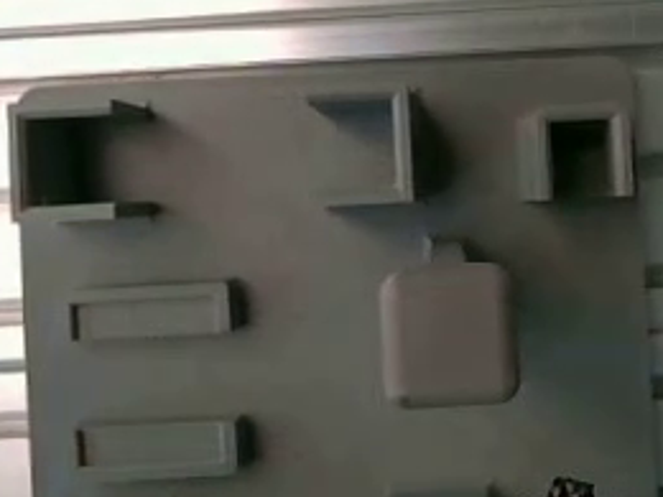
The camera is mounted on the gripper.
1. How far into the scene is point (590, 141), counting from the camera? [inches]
13.0
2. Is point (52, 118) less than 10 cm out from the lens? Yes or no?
No
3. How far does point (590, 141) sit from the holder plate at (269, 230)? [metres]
0.116
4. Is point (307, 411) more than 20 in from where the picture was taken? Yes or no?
No
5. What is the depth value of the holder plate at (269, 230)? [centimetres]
36.1
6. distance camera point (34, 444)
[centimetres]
37.6
